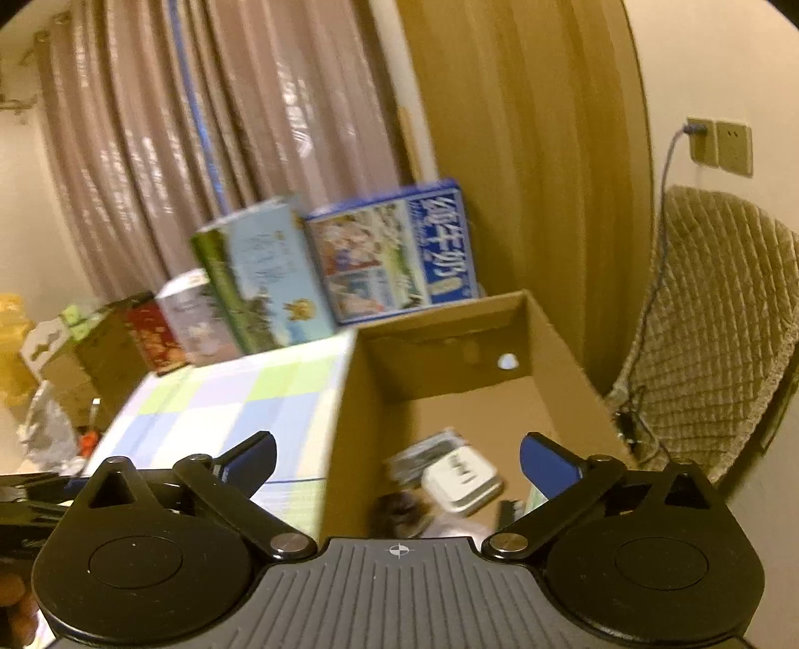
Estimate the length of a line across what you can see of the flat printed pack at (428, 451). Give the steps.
Physical size ≈ 8.8 cm
Edges: (394, 481), (454, 430)
Size in pixels = sqrt((454 - 394)^2 + (481 - 430)^2) = 79 px
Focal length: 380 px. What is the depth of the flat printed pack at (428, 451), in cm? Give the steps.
Depth = focal length * physical size / size in pixels = 380 * 8.8 / 79 = 42.3 cm
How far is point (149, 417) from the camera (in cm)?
62.2
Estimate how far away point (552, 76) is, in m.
0.548
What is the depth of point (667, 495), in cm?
6.6
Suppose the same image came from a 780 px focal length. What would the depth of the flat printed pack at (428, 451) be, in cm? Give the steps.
Depth = focal length * physical size / size in pixels = 780 * 8.8 / 79 = 86.9 cm
